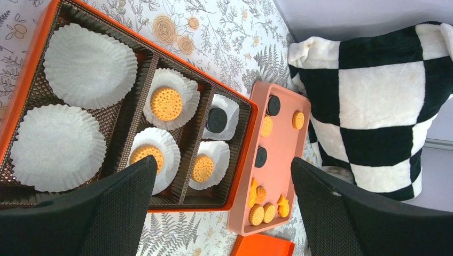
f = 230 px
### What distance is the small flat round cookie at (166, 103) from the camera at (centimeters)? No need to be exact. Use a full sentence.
From where the picture was taken, the small flat round cookie at (166, 103) is about 33 centimeters away.

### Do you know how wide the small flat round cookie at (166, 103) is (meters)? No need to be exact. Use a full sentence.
The small flat round cookie at (166, 103) measures 0.05 meters across.

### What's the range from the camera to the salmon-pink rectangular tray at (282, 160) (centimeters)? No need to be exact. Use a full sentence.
The salmon-pink rectangular tray at (282, 160) sits 60 centimeters from the camera.

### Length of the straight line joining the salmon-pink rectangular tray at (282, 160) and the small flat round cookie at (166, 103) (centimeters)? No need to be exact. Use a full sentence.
The distance from the salmon-pink rectangular tray at (282, 160) to the small flat round cookie at (166, 103) is 38 centimeters.

